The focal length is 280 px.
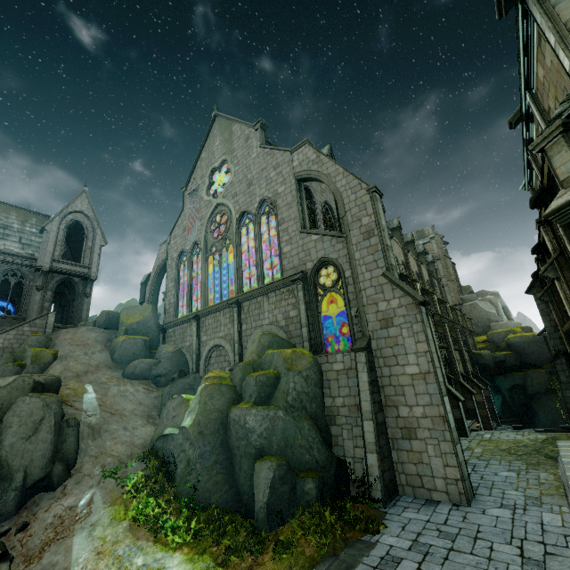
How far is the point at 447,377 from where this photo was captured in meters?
24.2

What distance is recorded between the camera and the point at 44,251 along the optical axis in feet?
85.4

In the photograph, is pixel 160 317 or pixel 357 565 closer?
pixel 357 565

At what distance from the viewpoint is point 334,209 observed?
23891mm

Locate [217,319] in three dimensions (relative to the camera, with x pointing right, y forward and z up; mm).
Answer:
(-5062, 21453, -2581)

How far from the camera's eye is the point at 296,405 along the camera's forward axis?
1209cm

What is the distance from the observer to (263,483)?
10.1 m

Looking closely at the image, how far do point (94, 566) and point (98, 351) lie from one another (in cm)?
1562

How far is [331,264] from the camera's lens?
16.2 metres

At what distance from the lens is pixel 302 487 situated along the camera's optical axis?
10250 millimetres

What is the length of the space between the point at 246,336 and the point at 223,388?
204 inches

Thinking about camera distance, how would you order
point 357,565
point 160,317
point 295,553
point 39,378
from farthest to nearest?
point 160,317
point 39,378
point 295,553
point 357,565

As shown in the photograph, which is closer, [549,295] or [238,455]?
[238,455]

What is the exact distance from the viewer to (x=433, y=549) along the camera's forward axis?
782 centimetres

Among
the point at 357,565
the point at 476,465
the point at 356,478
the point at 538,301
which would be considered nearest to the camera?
the point at 357,565

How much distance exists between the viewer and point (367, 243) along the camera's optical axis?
583 inches

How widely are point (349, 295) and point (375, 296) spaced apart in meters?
1.47

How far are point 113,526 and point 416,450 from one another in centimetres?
1160

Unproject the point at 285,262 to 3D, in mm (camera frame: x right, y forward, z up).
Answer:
(29, 18453, 1470)

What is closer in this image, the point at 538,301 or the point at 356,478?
the point at 356,478

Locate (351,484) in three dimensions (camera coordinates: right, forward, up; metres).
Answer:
(2.79, 11.99, -8.41)

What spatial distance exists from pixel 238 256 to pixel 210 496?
14.8m

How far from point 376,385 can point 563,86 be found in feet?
39.3
